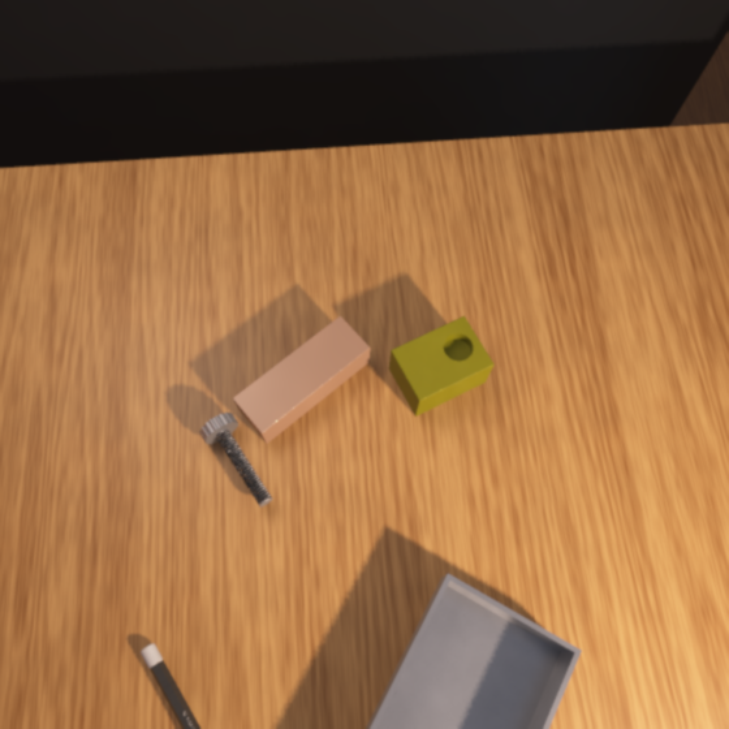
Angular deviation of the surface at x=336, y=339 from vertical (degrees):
90
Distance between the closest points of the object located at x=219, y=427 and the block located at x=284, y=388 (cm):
0.6
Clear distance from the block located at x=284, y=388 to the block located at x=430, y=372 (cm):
1.7
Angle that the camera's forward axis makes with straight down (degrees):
21
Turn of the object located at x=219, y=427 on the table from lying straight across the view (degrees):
55
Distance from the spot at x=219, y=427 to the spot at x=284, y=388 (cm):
5.6
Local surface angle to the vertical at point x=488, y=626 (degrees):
90
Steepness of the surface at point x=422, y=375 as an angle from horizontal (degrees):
0
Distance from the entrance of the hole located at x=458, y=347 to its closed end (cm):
1.1
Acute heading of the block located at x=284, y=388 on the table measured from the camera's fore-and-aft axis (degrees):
48
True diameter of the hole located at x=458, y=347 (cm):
2.3
